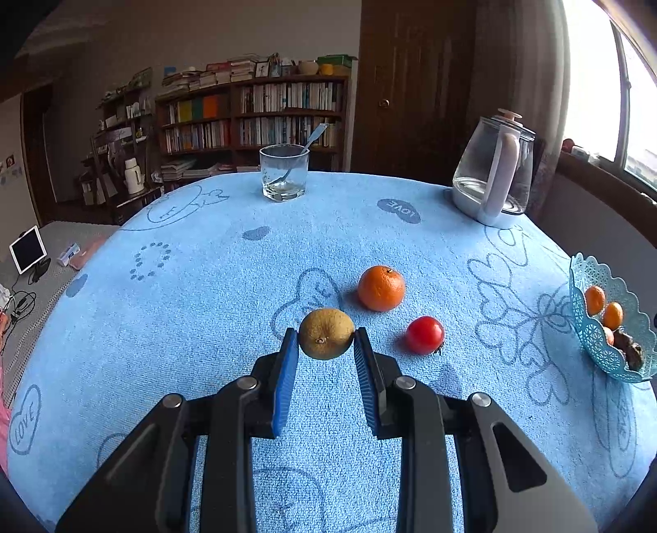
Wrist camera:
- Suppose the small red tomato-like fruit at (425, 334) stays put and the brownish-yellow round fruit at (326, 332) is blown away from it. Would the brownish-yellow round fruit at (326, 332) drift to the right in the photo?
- no
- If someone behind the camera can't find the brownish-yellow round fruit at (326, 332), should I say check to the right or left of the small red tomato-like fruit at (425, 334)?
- left
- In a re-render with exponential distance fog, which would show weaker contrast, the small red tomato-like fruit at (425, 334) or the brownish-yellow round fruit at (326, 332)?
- the small red tomato-like fruit
